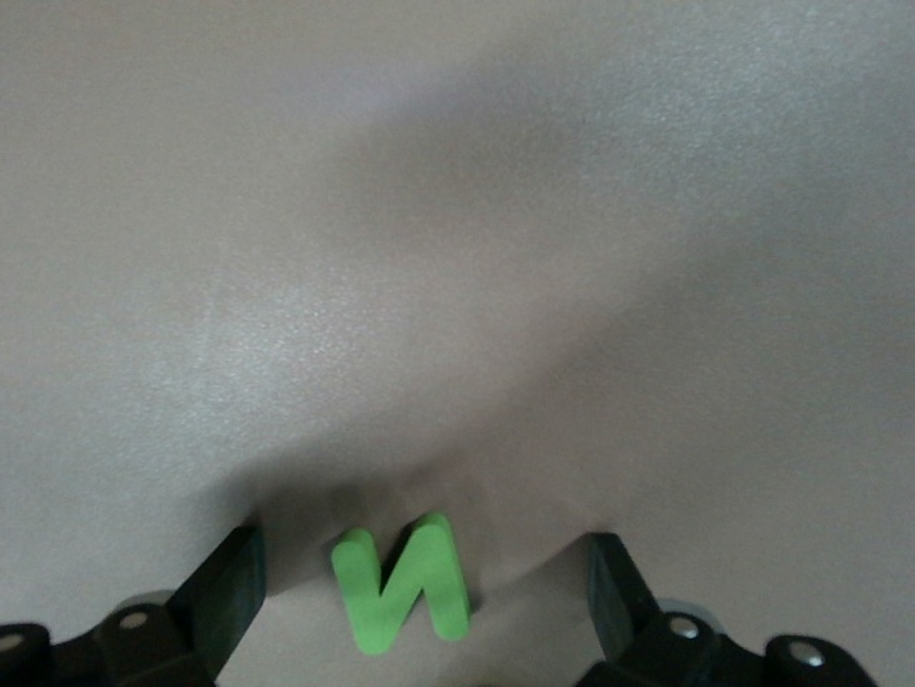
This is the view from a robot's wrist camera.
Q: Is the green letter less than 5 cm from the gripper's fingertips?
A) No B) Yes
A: B) Yes
